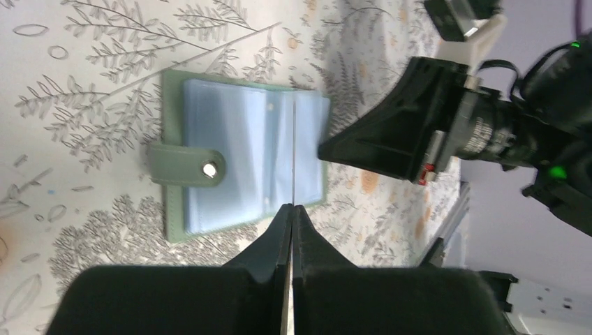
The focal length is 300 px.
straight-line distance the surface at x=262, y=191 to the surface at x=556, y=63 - 9.3 inches.
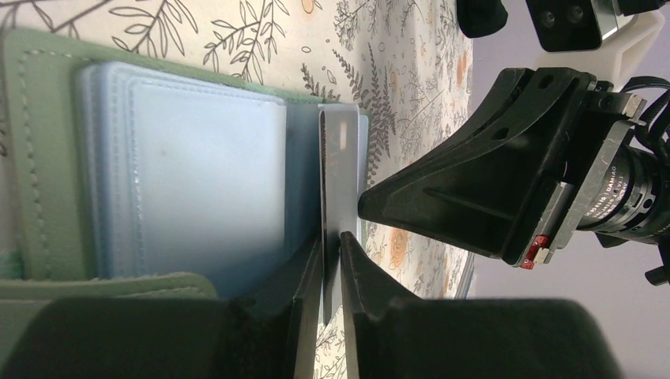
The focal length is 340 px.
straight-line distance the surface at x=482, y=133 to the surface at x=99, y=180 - 6.6 inches.
